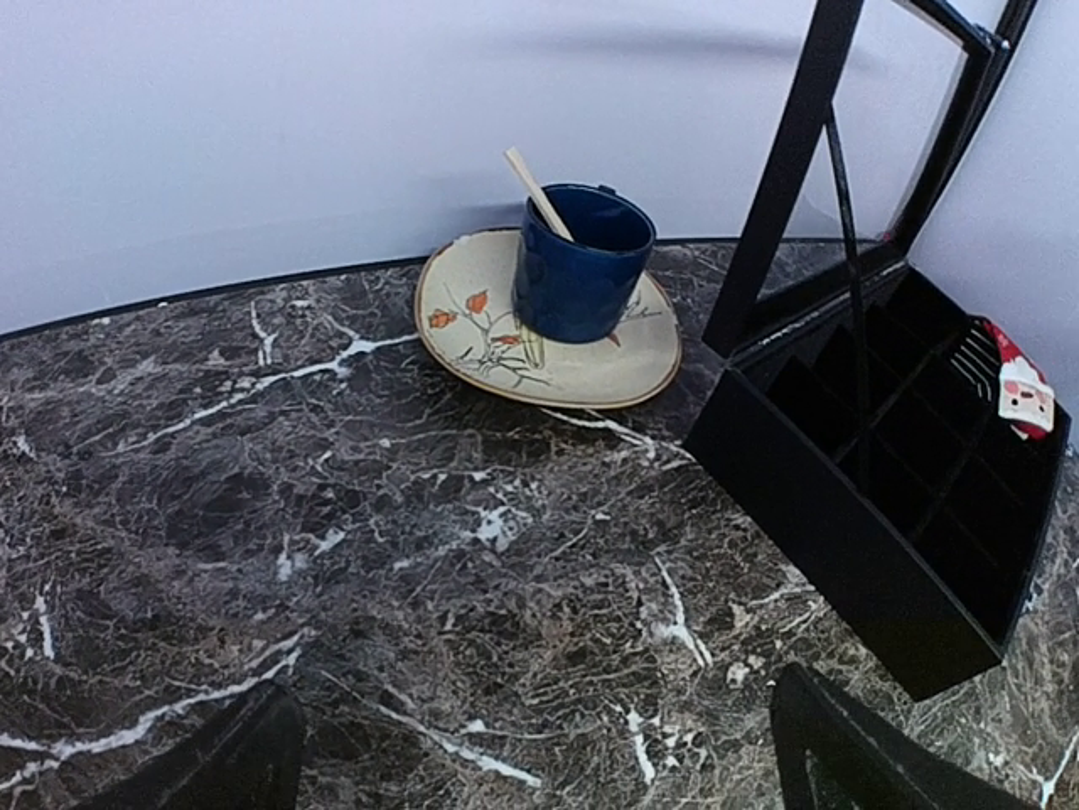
<question>What's the camera depth reading for the wooden stick located at (515, 159)? Give it in cm. Say it as you would aloud.</question>
<answer>Thirty-six centimetres.</answer>
<question>Exceeds 3 centimetres in width: the dark blue mug located at (575, 286)? (yes/no)</question>
<answer>Yes.</answer>
<question>depth of the painted plate located at (469, 329)
Give it in cm. Say it as you would aloud.</question>
<answer>Forty-one centimetres.</answer>
